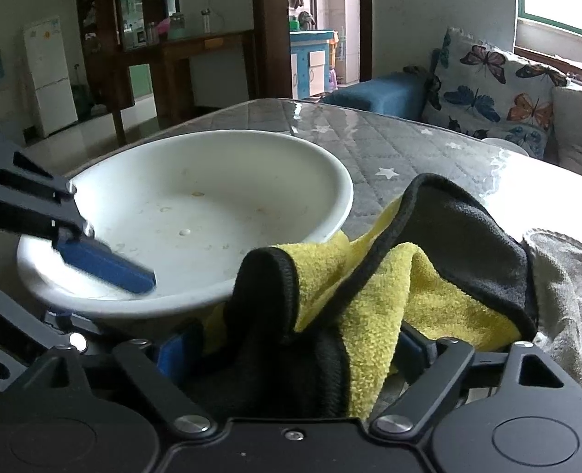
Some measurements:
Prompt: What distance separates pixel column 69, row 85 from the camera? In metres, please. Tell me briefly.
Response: 3.06 metres, roughly.

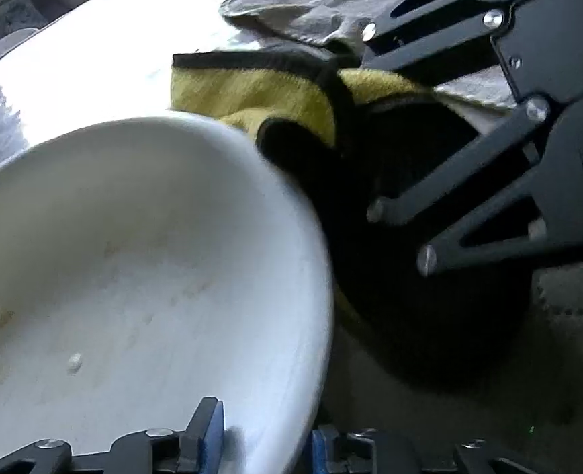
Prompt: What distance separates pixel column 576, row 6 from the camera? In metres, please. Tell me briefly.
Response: 0.12 metres, roughly.

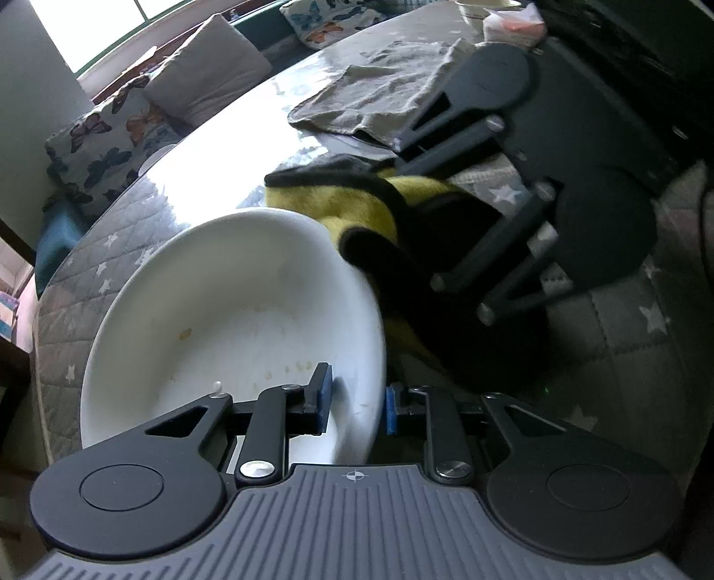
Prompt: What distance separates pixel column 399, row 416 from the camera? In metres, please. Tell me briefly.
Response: 0.09 metres, roughly.

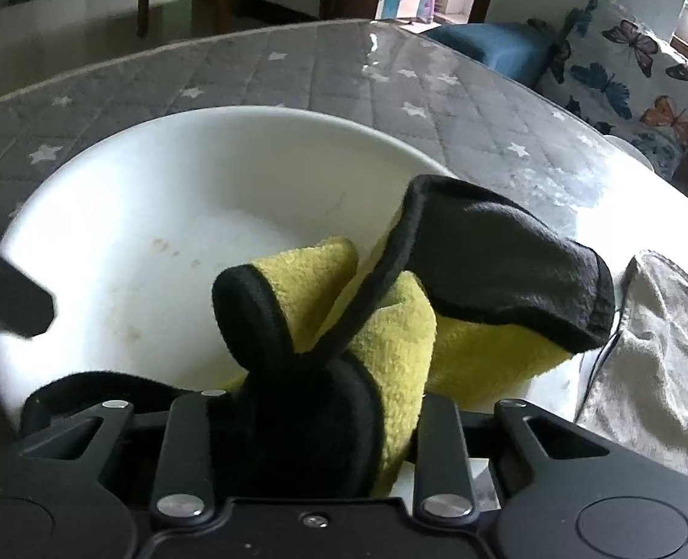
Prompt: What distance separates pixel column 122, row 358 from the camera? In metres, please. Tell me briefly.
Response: 0.17 metres, roughly.

